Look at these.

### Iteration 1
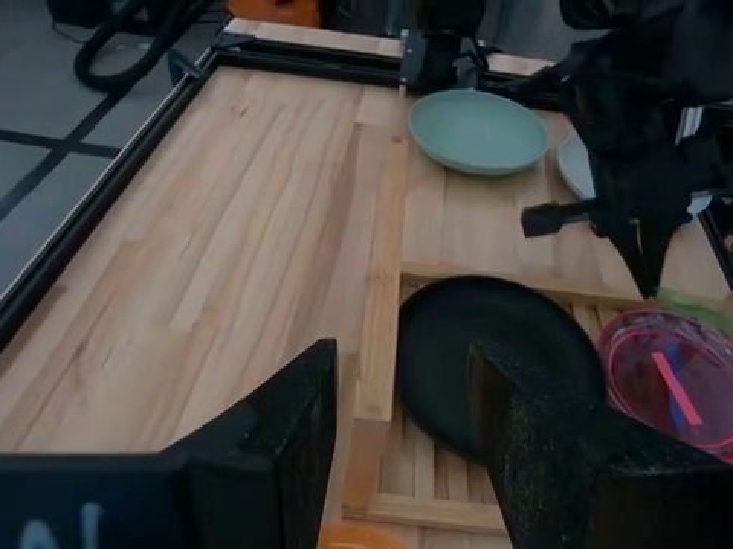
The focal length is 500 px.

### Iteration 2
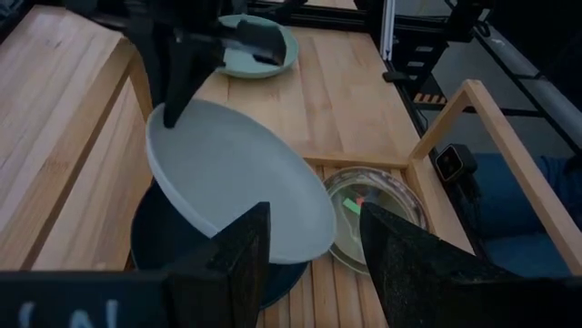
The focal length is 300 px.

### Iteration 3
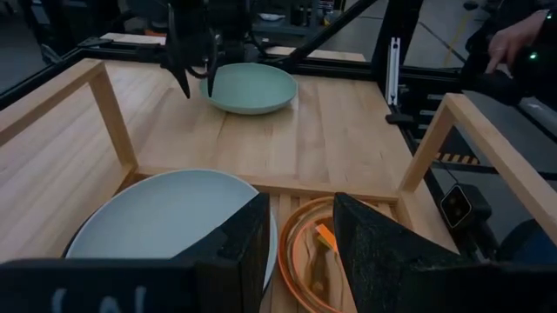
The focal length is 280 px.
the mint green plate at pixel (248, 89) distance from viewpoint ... 0.613 m
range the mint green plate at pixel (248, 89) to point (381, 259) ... 0.580 m
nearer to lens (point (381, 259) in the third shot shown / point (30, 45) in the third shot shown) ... point (381, 259) in the third shot shown
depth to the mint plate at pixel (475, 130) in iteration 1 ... 0.733 m
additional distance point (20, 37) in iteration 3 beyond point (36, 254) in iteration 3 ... 2.416 m
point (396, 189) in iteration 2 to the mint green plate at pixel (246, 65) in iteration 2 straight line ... 0.358 m
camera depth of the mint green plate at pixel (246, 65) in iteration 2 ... 0.566 m
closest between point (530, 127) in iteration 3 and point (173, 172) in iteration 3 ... point (173, 172) in iteration 3
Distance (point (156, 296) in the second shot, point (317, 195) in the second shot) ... 0.278 m
